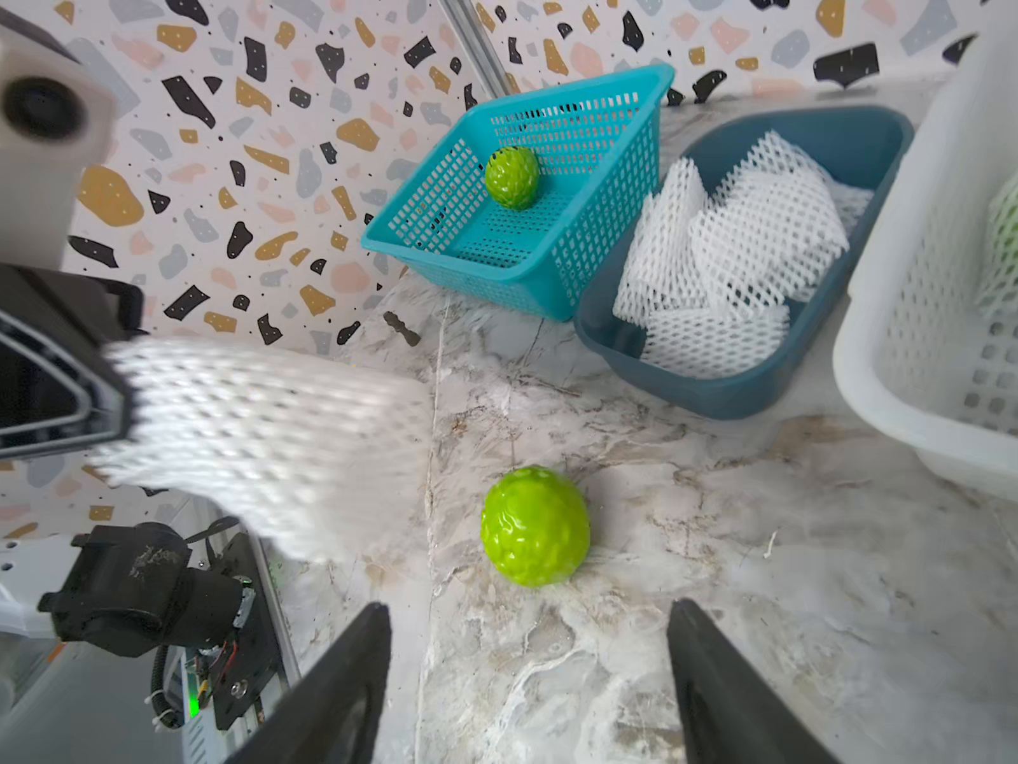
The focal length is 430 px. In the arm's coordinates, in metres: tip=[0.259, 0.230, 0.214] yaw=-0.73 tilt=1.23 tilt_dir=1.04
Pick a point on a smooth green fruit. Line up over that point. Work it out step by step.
Smooth green fruit: at (536, 521)
Spot straight below the gripper: (710, 716)
Gap right in the picture ≈ -0.068 m
Gap up in the picture ≈ 0.088 m
Picture right, in the arm's axes = (cos(yaw), sin(yaw)) = (cos(-0.73), sin(-0.73)) = (0.745, -0.667)
Picture up, in the arm's axes = (-sin(yaw), cos(yaw)) = (0.667, 0.745)
Move = gap right · picture right + gap up · picture up = -0.068 · (0.745, -0.667) + 0.088 · (0.667, 0.745) = (0.008, 0.111) m
Target = tip + move = (0.259, 0.230) + (0.008, 0.111) = (0.267, 0.341) m
Distance to move = √(0.008² + 0.111²) = 0.111 m
Lined up before moving (within 0.02 m)? 0.111 ≥ 0.02, so no
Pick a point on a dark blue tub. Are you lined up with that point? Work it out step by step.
Dark blue tub: at (854, 139)
Spot straight below the gripper: (710, 716)
Gap right in the picture ≈ 0.195 m
Gap up in the picture ≈ 0.306 m
Picture right, in the arm's axes = (cos(yaw), sin(yaw)) = (cos(-0.73), sin(-0.73)) = (0.745, -0.667)
Picture up, in the arm's axes = (-sin(yaw), cos(yaw)) = (0.667, 0.745)
Move = gap right · picture right + gap up · picture up = 0.195 · (0.745, -0.667) + 0.306 · (0.667, 0.745) = (0.349, 0.098) m
Target = tip + move = (0.259, 0.230) + (0.349, 0.098) = (0.608, 0.328) m
Distance to move = √(0.349² + 0.098²) = 0.362 m
Lined up (within 0.02 m)? 0.362 ≥ 0.02, so no
